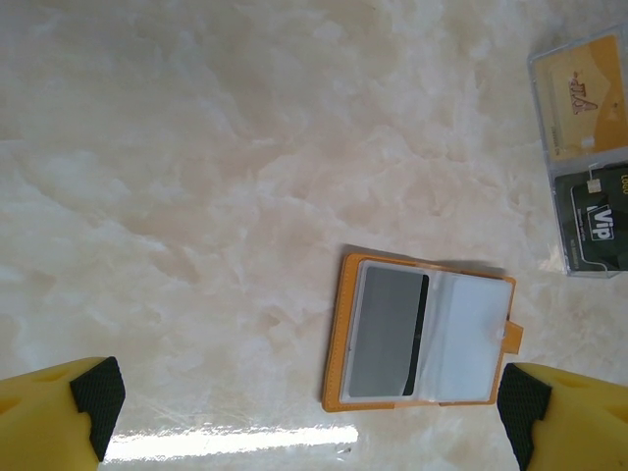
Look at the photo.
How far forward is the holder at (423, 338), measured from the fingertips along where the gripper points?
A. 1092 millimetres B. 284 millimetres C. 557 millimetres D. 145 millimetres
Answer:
D.
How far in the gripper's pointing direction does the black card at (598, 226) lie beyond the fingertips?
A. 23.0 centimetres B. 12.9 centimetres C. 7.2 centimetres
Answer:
A.
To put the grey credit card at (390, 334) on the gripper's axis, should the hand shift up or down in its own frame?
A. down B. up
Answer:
A.
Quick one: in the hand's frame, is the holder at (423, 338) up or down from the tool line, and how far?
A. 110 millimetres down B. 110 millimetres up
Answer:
A.
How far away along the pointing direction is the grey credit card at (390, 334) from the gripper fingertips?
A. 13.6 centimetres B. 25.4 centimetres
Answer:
A.
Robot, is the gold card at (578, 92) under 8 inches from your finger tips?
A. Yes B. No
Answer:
B.
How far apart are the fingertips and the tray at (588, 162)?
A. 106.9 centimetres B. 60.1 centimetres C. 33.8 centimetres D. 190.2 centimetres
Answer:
C.
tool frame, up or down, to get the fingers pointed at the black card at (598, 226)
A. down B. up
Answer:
A.
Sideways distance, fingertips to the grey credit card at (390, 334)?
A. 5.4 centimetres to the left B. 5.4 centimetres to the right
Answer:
B.
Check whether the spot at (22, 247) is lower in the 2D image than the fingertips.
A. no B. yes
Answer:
A.
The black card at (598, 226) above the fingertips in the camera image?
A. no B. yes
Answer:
B.
